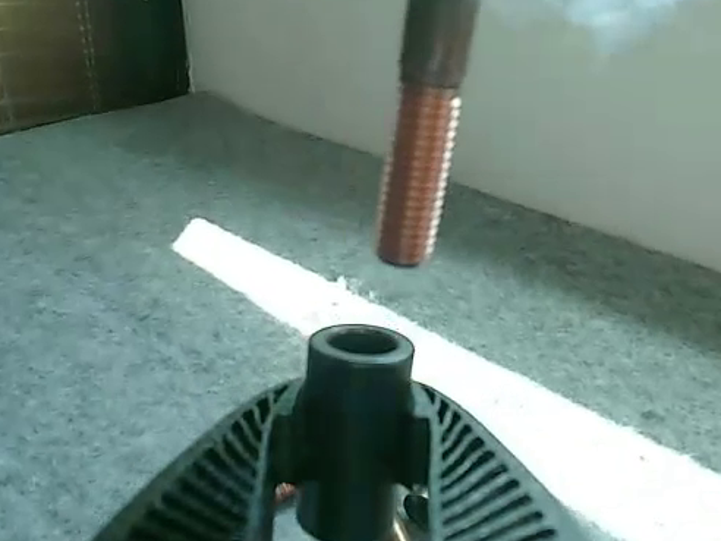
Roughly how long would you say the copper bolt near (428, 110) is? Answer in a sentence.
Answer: I'd put the copper bolt near (428, 110) at 27 millimeters.
